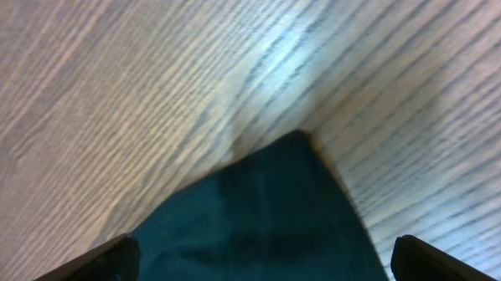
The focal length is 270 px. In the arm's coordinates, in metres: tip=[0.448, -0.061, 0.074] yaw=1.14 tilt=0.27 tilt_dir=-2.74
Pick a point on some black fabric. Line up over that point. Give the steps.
Black fabric: pixel (255, 237)
Where the gripper would land: (291, 174)
Offset right in the image ≈ -0.023 m
Offset up in the image ≈ -0.047 m
Image right, in the arm's axes = (cos(yaw), sin(yaw)) = (cos(1.14), sin(1.14)) = (0.418, 0.909)
Image up, in the arm's axes = (-sin(yaw), cos(yaw)) = (-0.909, 0.418)
Move = offset right × image right + offset up × image up = -0.023 × (0.418, 0.909) + (-0.047) × (-0.909, 0.418) = (0.033, -0.041) m
Target = tip + move = (0.448, -0.061) + (0.033, -0.041) = (0.481, -0.102) m
Length of the move = √(0.033² + (-0.041)²) = 0.053 m
Already lined up (within 0.02 m)? 0.053 ≥ 0.02, so no
